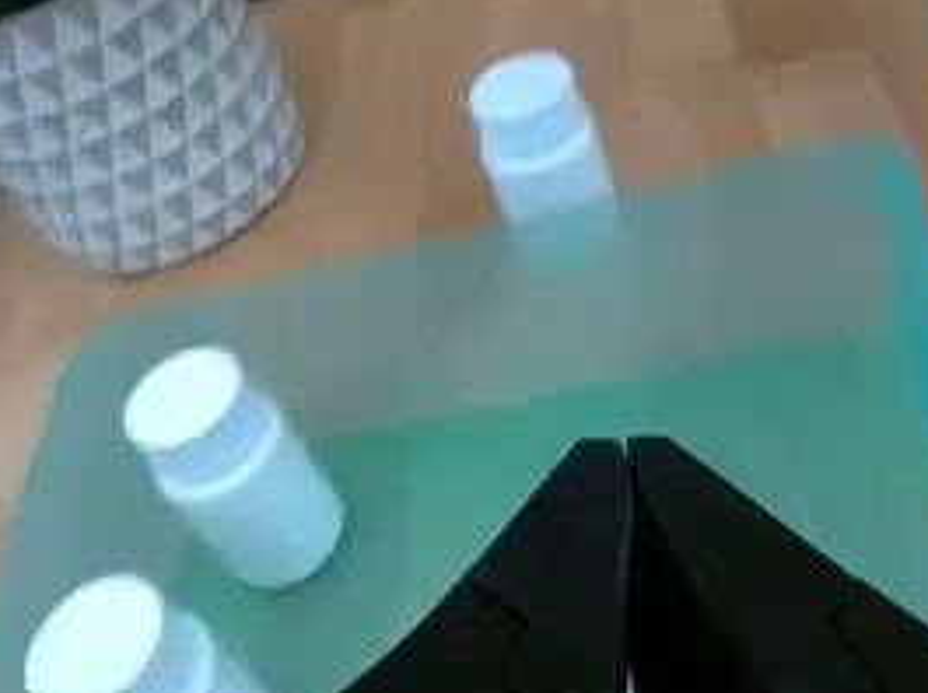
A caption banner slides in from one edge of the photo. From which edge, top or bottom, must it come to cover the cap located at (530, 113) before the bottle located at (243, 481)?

top

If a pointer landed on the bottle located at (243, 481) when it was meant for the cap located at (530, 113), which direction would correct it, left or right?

right

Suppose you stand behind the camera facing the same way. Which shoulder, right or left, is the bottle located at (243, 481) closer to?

left

